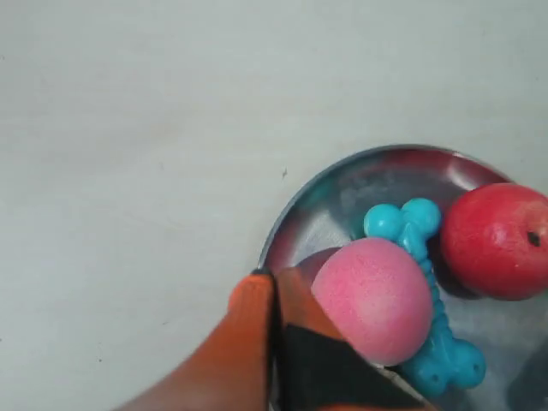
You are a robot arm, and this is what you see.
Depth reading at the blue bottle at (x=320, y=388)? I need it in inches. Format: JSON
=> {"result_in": null}
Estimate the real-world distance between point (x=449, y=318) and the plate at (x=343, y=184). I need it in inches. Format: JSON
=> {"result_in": 5.0}
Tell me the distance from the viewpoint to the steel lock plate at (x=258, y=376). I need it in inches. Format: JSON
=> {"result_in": null}
